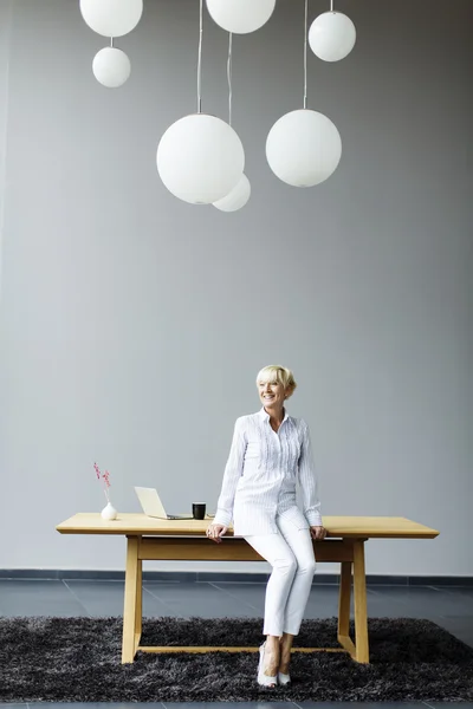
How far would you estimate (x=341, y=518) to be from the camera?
4.66 metres

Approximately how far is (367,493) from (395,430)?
0.52 metres

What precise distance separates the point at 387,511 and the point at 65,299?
289cm

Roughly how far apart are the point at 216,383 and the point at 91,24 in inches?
150

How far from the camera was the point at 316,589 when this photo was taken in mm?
6562

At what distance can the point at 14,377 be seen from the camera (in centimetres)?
666

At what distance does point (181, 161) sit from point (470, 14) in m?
5.31

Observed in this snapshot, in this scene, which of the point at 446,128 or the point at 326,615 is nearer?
the point at 326,615

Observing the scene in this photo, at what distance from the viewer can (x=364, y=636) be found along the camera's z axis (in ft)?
13.7

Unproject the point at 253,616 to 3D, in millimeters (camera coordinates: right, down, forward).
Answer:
(102, 1551, 5332)

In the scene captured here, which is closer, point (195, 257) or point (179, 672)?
point (179, 672)

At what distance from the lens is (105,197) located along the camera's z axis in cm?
681

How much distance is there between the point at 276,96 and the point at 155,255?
157cm

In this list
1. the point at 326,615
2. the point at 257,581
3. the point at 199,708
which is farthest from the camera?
the point at 257,581

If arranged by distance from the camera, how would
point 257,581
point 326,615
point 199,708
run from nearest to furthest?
point 199,708, point 326,615, point 257,581

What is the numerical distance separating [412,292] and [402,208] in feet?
2.17

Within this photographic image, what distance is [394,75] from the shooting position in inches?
279

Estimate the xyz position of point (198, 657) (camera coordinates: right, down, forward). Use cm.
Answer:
(-18, 140, 415)

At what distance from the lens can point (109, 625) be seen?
4.80 metres

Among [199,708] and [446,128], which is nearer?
[199,708]

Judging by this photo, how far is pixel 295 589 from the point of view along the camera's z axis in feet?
12.8

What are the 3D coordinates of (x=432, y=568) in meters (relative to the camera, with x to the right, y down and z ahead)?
(1.47, 1.62, 6.79)

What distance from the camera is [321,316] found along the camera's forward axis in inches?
270
